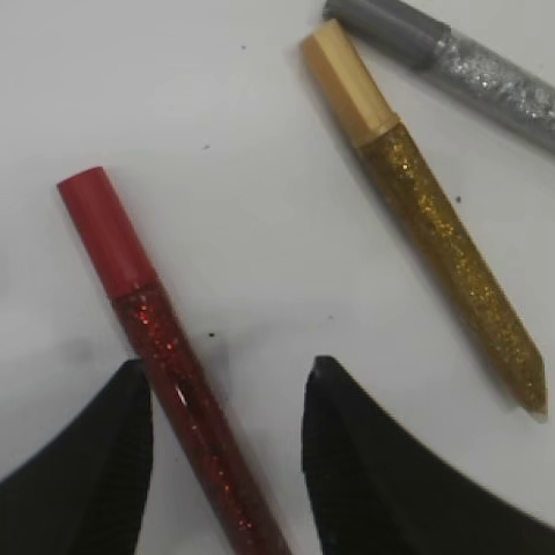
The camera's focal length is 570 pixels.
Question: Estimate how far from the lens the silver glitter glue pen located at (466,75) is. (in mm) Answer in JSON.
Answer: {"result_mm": 155}

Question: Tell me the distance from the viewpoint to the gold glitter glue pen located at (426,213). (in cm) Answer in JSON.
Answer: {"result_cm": 15.5}

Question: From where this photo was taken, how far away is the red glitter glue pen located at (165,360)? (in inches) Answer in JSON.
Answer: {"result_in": 5.6}

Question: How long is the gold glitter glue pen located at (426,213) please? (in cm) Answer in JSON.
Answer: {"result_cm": 13.0}

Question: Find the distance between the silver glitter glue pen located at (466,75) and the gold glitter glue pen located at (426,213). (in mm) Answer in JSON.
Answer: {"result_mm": 39}

